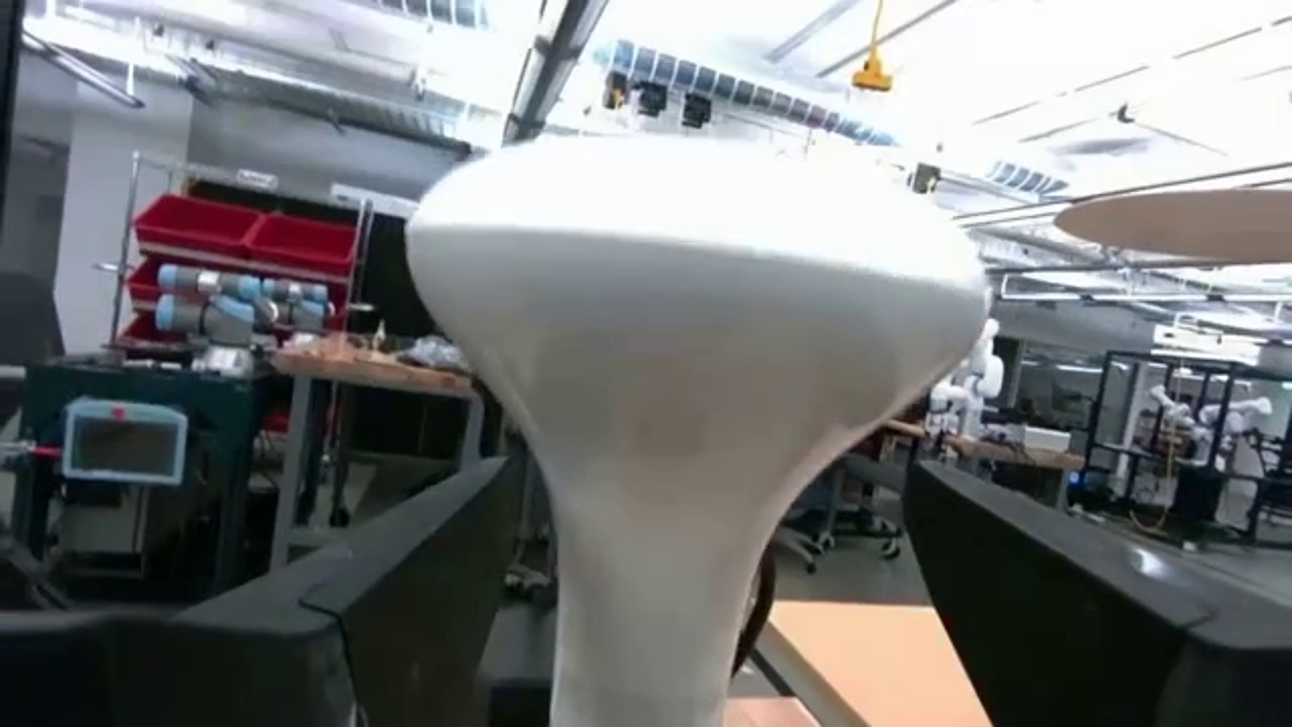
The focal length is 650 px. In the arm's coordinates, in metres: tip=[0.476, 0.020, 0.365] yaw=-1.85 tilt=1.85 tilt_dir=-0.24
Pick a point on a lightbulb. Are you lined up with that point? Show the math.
Lightbulb: pixel (687, 322)
Where the gripper would land if it went straight down: (695, 580)
Offset right in the picture: about -0.010 m
Offset up in the picture: about -0.020 m, after correcting for the viewing angle (in raw pixels, the point is above the landing spot)
Picture right, in the arm's axes = (cos(yaw), sin(yaw)) = (cos(-1.85), sin(-1.85)) = (-0.276, -0.961)
Picture up, in the arm's axes = (-sin(yaw), cos(yaw)) = (0.961, -0.276)
Move = offset right * picture right + offset up * picture up = -0.010 * (-0.276, -0.961) + (-0.020) * (0.961, -0.276) = (-0.016, 0.015) m
New position = tip + move = (0.476, 0.020) + (-0.016, 0.015) = (0.460, 0.035) m
Distance to move = sqrt((-0.016)^2 + 0.015^2) = 0.022 m
Lined up (within 0.02 m)? 0.022 >= 0.02, so no
